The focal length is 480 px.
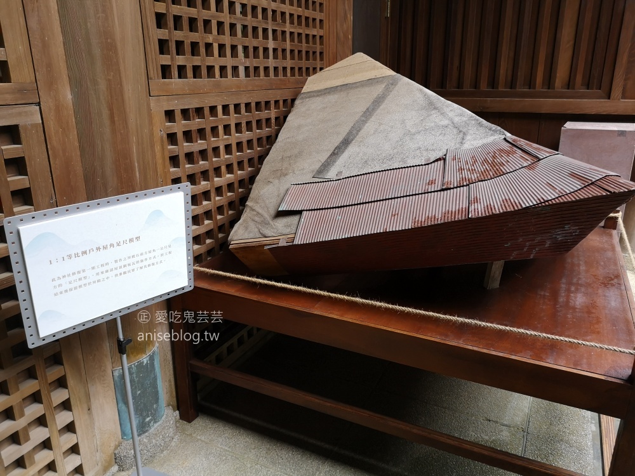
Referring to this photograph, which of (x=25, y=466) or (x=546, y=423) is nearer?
(x=25, y=466)

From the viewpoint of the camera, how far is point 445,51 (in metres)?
3.97

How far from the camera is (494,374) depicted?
4.75ft

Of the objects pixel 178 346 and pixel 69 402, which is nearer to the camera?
pixel 69 402

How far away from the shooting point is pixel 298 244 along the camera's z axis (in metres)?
1.70

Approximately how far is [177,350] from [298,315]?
2.21 feet

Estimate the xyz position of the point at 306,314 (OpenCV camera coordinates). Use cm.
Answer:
(-4, 27, 173)

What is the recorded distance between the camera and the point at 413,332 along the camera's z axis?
156 centimetres

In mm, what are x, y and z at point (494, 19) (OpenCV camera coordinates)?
(1363, -1681, 3717)

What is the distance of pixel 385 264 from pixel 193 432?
118 centimetres

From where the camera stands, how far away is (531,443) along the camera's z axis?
2039mm

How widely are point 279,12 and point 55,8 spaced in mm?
1260

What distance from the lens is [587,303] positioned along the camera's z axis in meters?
1.75

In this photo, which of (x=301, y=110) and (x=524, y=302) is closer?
(x=524, y=302)

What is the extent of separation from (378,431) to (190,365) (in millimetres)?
883

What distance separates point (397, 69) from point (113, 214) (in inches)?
134

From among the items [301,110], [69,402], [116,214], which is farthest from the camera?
[301,110]

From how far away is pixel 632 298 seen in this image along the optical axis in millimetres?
1753

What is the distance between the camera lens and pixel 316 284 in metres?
2.04

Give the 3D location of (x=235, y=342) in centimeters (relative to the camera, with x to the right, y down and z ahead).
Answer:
(-44, 56, 258)

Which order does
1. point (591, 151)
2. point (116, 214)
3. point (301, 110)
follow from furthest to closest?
point (591, 151), point (301, 110), point (116, 214)

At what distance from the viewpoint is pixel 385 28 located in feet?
13.4

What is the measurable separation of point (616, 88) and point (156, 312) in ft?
11.2
